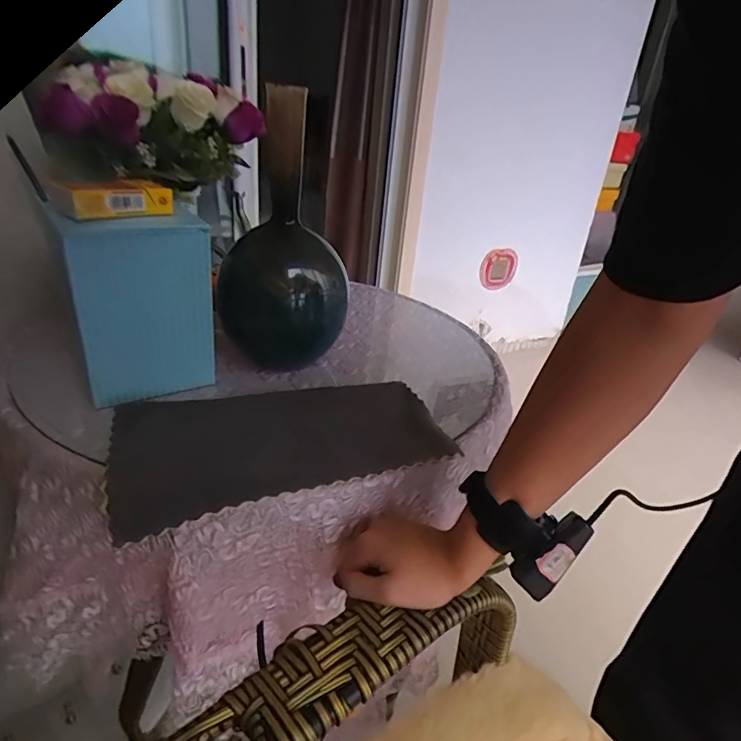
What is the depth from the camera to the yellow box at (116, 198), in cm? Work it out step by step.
Edges: (49, 199), (173, 199)
Real size across the view ≈ 11.5 cm
Size in pixels = 173 - 49 = 124 px
Focal length ≈ 480 px
Depth = focal length × real size / size in pixels = 480 × 11.5 / 124 = 44.5 cm
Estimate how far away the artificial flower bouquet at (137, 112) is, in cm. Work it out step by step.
Edges: (44, 88), (260, 137)
Real size across the view ≈ 27.9 cm
Size in pixels = √((260 - 44)² + (137 - 88)²) = 221 px
Depth = focal length × real size / size in pixels = 480 × 27.9 / 221 = 60.6 cm
